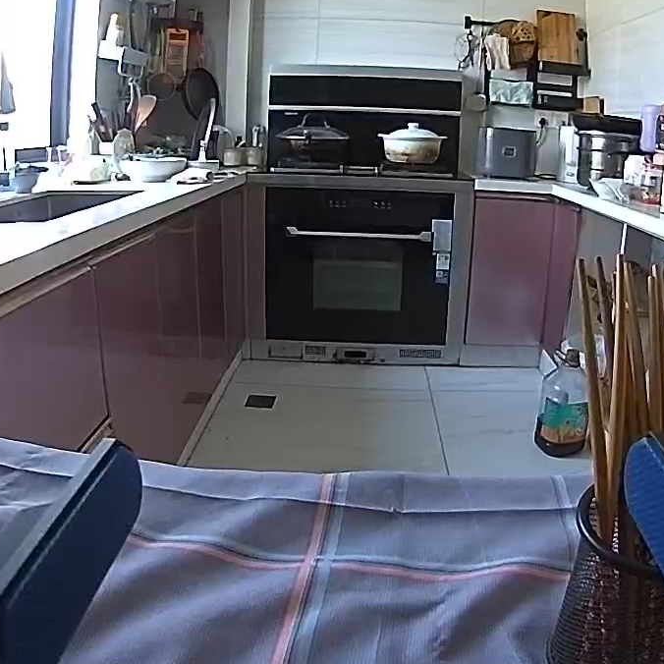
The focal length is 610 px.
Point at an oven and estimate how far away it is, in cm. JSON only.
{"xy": [363, 261], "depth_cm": 247.2}
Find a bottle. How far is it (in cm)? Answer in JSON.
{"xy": [565, 399], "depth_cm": 180.9}
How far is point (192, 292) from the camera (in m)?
1.71
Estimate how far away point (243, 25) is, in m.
2.70
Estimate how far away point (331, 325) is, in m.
2.54
